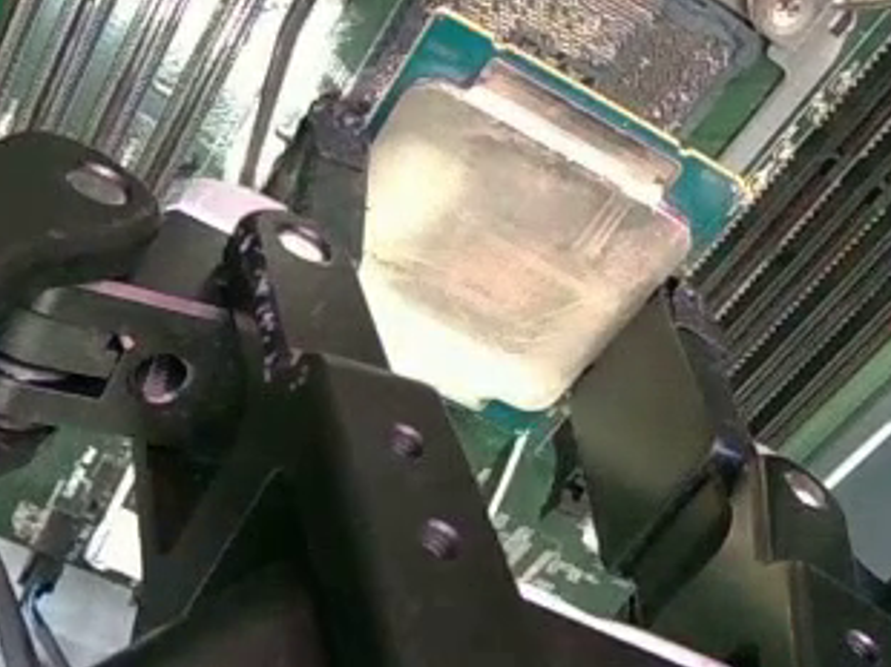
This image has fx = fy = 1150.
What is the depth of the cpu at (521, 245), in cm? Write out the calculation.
Real span: about 4.1 cm
Edges: (369, 156), (634, 311)
Span in pixels = sqrt((634 - 369)^2 + (311 - 156)^2) = 307 px
Distance = focal length * real span / span in pixels = 1150 * 4.1 / 307 = 15.4 cm
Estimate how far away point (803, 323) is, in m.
0.21
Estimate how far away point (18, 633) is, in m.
0.22
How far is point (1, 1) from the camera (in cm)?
16.9
